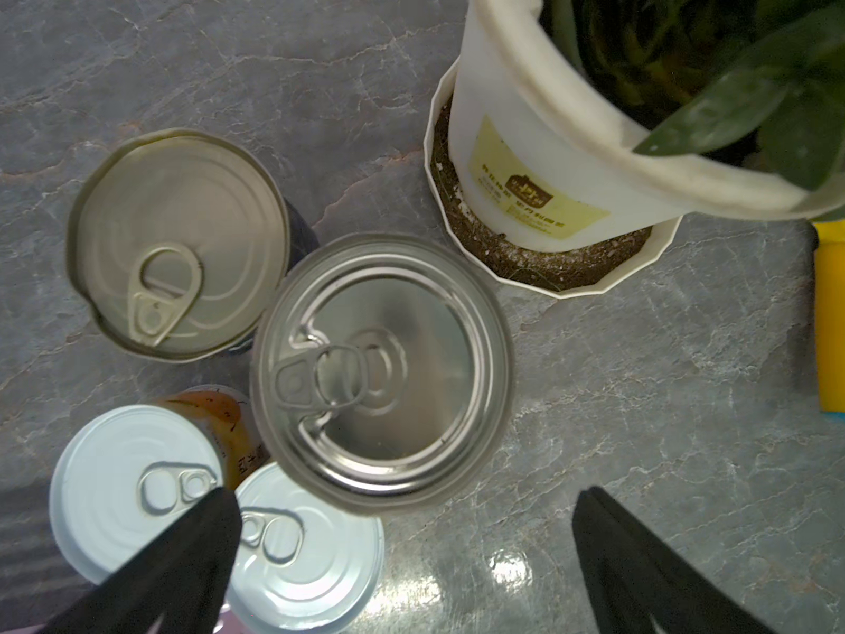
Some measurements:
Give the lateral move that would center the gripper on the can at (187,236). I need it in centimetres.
7.3 centimetres left
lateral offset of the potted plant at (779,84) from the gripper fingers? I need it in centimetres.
7.8 centimetres right
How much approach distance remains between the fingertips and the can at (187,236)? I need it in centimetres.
5.4 centimetres
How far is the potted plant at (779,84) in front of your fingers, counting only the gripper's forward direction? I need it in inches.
0.9 inches
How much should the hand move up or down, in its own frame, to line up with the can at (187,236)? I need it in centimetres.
5.5 centimetres up
